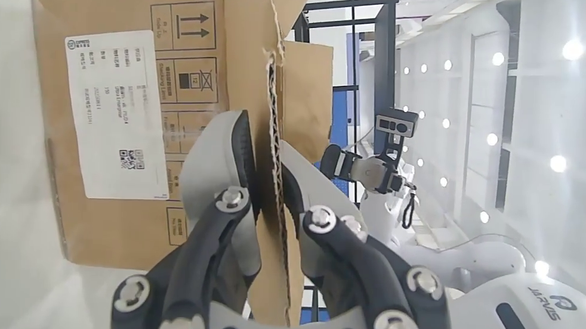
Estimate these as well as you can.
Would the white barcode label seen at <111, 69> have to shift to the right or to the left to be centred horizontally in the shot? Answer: right
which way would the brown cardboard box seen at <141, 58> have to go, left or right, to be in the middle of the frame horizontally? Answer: right
